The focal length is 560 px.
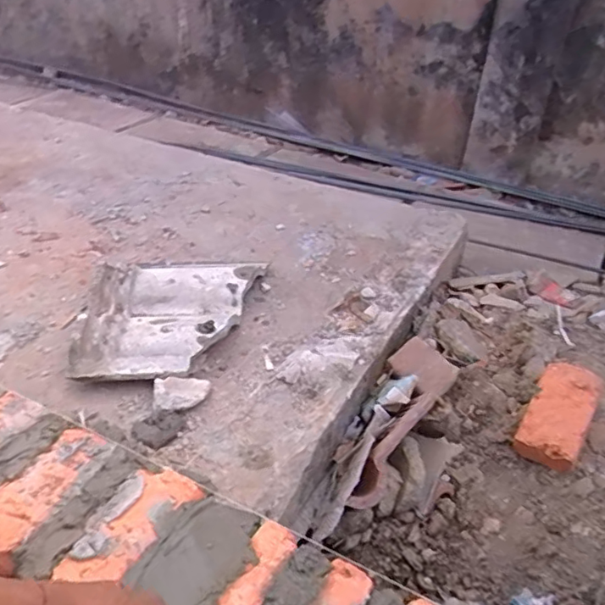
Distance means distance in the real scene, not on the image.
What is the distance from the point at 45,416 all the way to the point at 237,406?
23.4 cm

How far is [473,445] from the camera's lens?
0.83 meters

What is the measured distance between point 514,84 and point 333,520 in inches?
61.85

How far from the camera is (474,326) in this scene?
0.98 meters

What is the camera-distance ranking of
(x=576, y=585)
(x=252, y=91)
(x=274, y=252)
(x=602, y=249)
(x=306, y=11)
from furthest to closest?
(x=252, y=91) > (x=306, y=11) > (x=602, y=249) > (x=274, y=252) > (x=576, y=585)

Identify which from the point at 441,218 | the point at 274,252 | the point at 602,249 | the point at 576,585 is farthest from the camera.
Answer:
the point at 602,249

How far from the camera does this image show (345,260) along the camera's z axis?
3.586 feet

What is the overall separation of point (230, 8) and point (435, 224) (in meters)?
1.50

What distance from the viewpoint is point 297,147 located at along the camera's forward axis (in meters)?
2.16

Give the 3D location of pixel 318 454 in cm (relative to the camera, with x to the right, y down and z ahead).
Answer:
(2.0, 19.3, 70.7)

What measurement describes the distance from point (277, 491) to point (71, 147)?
4.166 feet

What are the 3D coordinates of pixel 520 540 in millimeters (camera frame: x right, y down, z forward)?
(284, 310, 725)

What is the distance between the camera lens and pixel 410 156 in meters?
2.02

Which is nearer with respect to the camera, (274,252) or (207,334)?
(207,334)

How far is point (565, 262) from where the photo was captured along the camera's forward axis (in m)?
1.48

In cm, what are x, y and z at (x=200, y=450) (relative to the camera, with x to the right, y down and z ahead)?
(-12.6, 18.2, 68.4)

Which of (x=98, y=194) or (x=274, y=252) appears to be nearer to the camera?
(x=274, y=252)

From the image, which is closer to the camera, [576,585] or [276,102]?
[576,585]

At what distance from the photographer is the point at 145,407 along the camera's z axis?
73.6 centimetres

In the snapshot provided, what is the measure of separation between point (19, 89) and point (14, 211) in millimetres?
1658

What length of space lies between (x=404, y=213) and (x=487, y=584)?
0.83 m

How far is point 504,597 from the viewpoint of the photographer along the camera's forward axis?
2.305 ft

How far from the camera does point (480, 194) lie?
1.82 m
